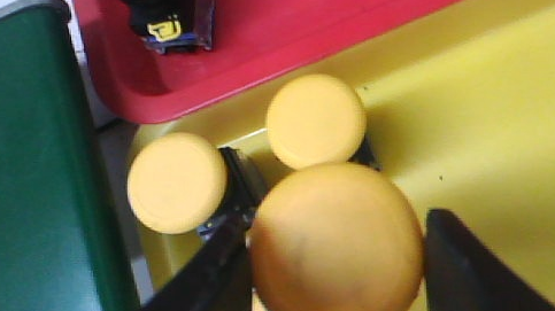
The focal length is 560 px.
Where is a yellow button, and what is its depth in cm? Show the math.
Position in the image: (177, 179)
Endpoints: (139, 219), (211, 147)
Span in pixels = √((211 - 139)² + (219 - 147)²) = 102 px
Real span ≈ 3.8 cm
Distance = focal length × real span / span in pixels = 560 × 3.8 / 102 = 20.9 cm
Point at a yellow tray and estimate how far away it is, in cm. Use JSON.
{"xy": [537, 108], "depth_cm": 27.2}
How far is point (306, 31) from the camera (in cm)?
29.9
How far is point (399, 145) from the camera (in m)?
0.277
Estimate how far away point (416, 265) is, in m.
0.108
